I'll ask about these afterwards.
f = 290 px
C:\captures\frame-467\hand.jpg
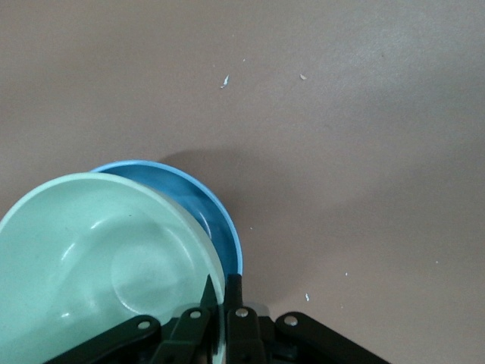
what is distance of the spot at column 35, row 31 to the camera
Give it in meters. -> The camera is 0.226 meters from the spot at column 35, row 31.
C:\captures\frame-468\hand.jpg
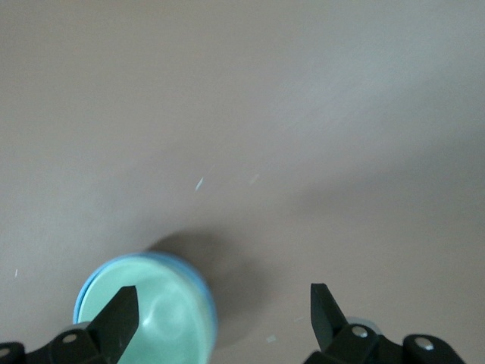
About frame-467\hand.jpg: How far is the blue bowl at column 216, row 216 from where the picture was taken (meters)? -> 0.202 meters.
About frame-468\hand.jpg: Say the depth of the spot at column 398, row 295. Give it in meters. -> The spot at column 398, row 295 sits about 0.299 meters away.
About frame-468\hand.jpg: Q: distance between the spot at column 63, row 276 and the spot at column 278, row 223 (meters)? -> Roughly 0.250 meters in a straight line.
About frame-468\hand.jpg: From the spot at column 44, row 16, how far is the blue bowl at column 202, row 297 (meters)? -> Around 0.329 meters.
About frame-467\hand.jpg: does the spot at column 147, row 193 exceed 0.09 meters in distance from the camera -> Yep.
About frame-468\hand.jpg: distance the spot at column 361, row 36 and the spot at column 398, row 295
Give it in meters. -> 0.263 meters or so.
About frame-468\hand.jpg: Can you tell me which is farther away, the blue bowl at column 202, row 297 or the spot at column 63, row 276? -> My answer is the spot at column 63, row 276.
